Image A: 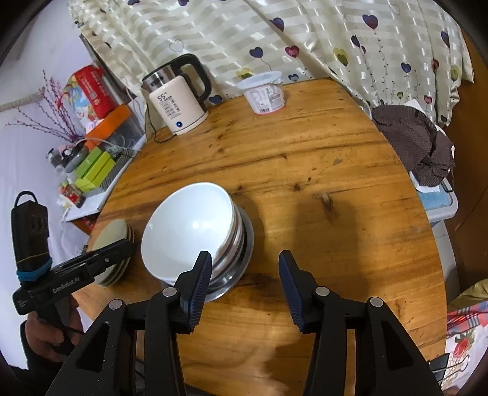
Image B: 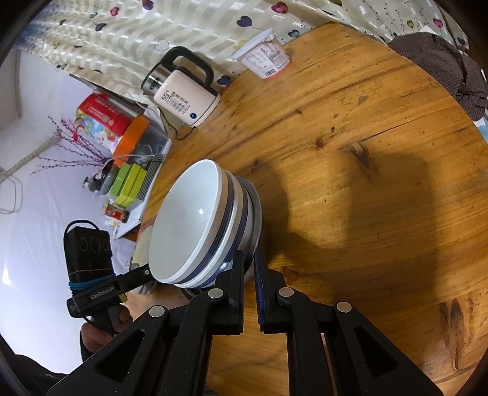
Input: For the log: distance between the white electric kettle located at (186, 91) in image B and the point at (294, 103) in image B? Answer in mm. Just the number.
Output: 371
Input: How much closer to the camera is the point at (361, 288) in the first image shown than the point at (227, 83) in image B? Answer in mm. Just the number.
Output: 412
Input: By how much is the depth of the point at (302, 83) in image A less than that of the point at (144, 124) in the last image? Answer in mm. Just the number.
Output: 254
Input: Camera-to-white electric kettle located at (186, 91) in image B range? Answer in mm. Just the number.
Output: 450
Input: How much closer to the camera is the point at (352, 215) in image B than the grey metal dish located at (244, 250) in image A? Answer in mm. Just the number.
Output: 55
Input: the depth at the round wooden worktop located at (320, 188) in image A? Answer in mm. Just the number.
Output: 233
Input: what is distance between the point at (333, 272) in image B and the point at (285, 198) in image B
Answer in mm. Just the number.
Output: 86
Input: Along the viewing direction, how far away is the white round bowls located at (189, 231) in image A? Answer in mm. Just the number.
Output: 211
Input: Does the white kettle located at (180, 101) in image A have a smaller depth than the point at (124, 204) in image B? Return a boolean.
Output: True
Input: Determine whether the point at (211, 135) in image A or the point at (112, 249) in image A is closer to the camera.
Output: point at (112, 249) in image A
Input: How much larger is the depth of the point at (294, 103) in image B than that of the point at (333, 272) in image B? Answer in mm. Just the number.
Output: 116
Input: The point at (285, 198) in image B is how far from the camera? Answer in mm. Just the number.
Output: 180
